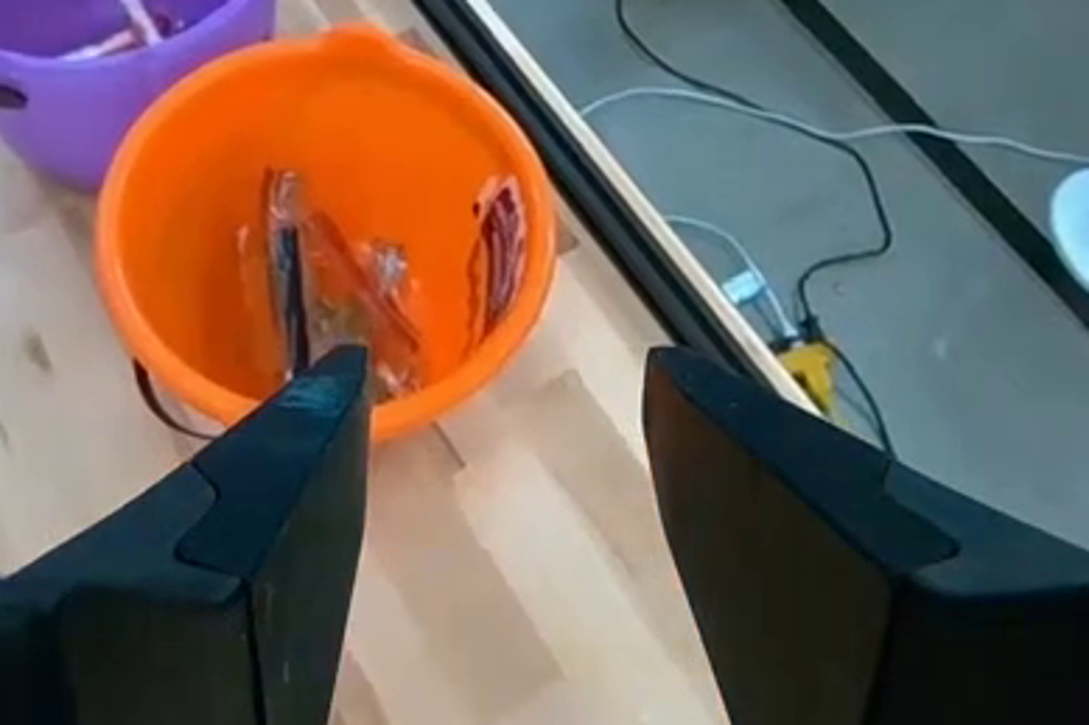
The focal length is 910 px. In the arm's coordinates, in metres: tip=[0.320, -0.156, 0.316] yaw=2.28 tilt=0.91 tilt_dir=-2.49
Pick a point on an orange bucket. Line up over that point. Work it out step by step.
Orange bucket: at (340, 107)
Spot straight below the gripper: (410, 678)
Gap right in the picture ≈ -0.041 m
Gap up in the picture ≈ 0.212 m
Picture right, in the arm's axes = (cos(yaw), sin(yaw)) = (cos(2.28), sin(2.28)) = (-0.651, 0.759)
Picture up, in the arm's axes = (-sin(yaw), cos(yaw)) = (-0.759, -0.651)
Move = gap right * picture right + gap up * picture up = -0.041 * (-0.651, 0.759) + 0.212 * (-0.759, -0.651) = (-0.134, -0.169) m
New position = tip + move = (0.320, -0.156) + (-0.134, -0.169) = (0.186, -0.325) m
Distance to move = sqrt((-0.134)^2 + (-0.169)^2) = 0.216 m
Lined up before moving (within 0.02 m)? 0.216 >= 0.02, so no
